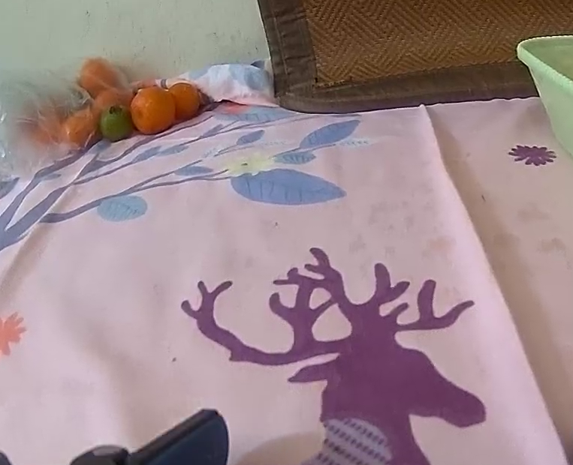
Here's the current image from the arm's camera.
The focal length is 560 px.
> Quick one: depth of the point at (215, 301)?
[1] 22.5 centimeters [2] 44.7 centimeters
1
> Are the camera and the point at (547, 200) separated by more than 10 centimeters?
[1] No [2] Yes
2
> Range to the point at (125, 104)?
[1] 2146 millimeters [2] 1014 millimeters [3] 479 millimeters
3
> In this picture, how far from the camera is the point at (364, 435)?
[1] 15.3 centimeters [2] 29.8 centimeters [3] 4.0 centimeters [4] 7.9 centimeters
1
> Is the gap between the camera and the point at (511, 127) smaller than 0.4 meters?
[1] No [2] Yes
2
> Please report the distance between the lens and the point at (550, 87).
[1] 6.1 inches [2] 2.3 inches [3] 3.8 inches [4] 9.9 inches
4
